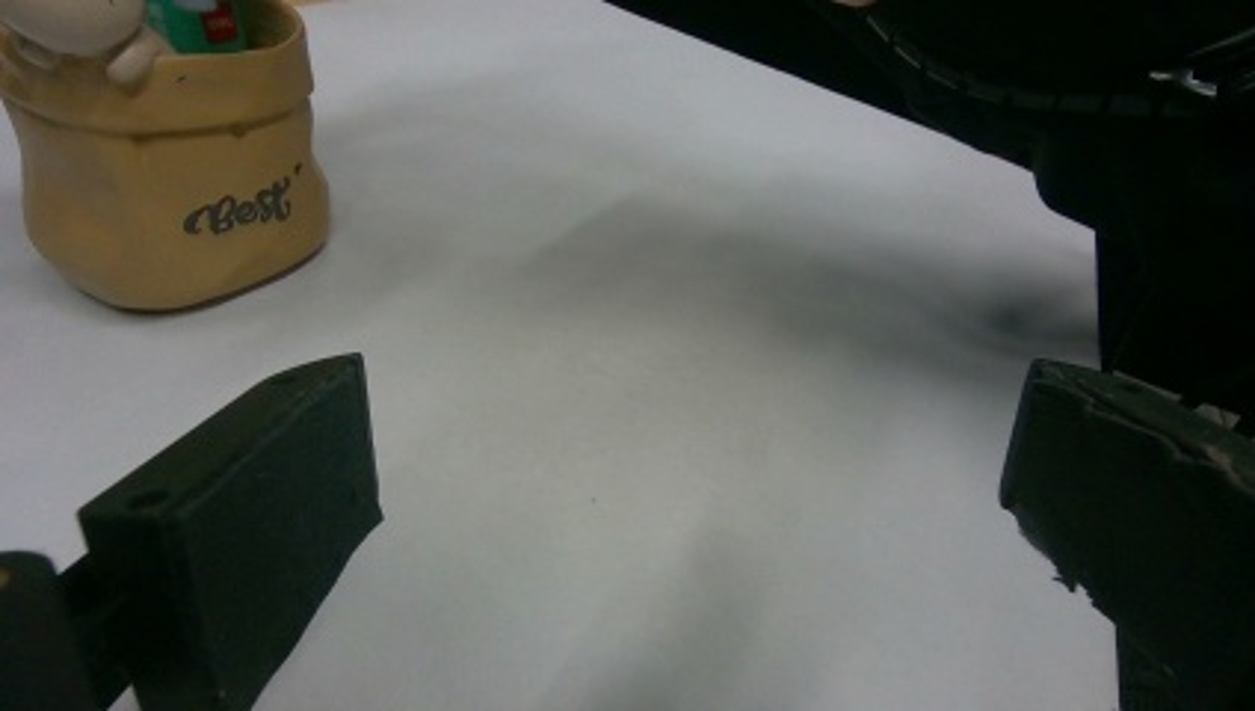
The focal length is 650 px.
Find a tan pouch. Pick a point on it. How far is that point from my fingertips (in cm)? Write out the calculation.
Where the fingertips would meet: at (682, 399), depth ≈ 11.4 cm
Tan pouch: at (173, 173), depth ≈ 17.3 cm
Ahead = object depth - fingertip depth = 17.3 - 11.4 = 5.9 cm
Right of the fingertips ≈ -13.3 cm
Down from the fingertips ≈ -5.7 cm
Straight-line distance = √(ahead² + right² + down²) = √(5.9² + (-13.3)² + (-5.7)²) = 15.6 cm
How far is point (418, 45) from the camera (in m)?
0.40
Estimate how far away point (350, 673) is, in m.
0.14
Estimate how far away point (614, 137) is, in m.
0.36
